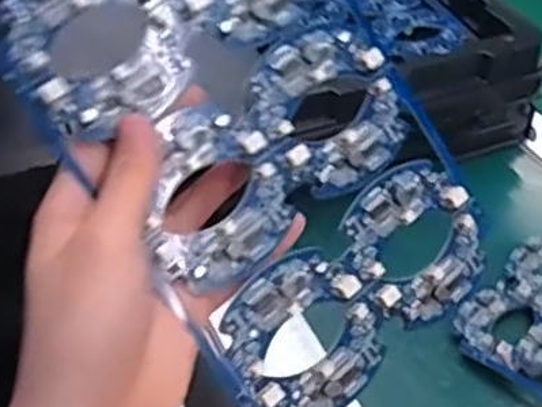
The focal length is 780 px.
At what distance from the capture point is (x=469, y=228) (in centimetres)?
34.6

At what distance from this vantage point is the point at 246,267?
0.313 meters

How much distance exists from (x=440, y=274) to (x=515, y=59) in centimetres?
27.8

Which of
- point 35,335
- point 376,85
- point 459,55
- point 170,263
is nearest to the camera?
point 35,335

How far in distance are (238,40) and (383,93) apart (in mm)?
66

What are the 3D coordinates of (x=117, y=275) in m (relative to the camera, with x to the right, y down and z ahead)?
(-0.049, 0.024, 0.254)

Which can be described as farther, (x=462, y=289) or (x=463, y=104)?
(x=463, y=104)

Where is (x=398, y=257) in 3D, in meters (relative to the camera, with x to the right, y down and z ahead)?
(0.055, 0.024, 0.334)

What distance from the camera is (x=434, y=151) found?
1.134ft

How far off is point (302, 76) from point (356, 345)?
113 mm

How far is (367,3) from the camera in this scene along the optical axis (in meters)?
0.628

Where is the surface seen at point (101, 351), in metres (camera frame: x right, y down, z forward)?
(-0.054, 0.048, 0.249)

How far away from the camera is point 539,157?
2.026 feet

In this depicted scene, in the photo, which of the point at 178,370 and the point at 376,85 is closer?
the point at 178,370

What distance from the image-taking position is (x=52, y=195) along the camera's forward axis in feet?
0.937

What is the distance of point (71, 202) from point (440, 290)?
0.529 ft

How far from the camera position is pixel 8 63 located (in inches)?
11.36

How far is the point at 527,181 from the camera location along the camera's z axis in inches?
24.46

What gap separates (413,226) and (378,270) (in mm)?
28

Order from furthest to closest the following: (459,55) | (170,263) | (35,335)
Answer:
(459,55) > (170,263) > (35,335)

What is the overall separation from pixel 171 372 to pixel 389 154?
0.442 feet

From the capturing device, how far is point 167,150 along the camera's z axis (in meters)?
0.301
